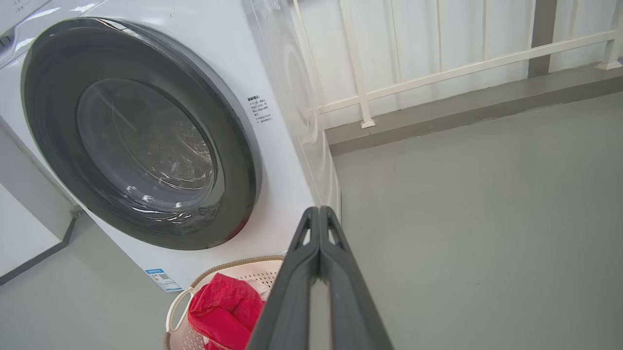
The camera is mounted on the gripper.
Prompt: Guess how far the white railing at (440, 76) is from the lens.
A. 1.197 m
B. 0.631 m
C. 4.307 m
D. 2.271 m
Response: A. 1.197 m

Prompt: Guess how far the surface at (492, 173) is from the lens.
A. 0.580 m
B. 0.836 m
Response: B. 0.836 m

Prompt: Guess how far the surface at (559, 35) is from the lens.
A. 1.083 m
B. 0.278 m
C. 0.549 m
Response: A. 1.083 m

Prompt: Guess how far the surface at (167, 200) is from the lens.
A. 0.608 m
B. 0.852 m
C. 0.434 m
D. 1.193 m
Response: A. 0.608 m

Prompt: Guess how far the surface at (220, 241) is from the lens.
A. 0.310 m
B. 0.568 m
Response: B. 0.568 m

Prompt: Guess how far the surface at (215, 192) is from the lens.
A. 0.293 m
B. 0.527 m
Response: B. 0.527 m

